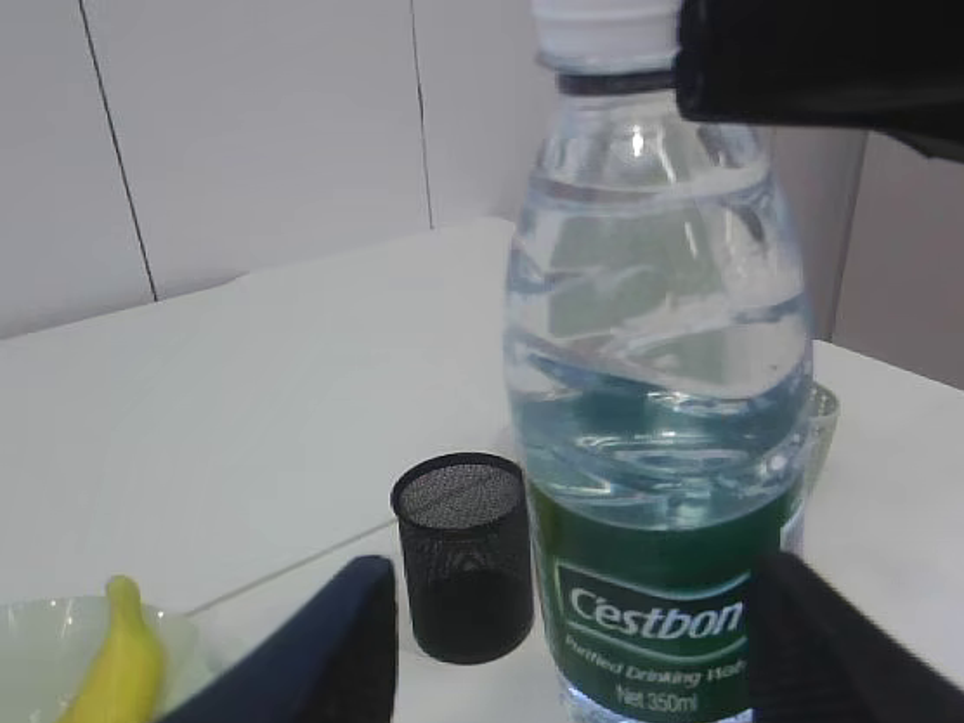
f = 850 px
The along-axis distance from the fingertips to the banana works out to 25 centimetres.
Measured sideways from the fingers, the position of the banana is 24 centimetres to the left.
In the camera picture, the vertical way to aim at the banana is down.
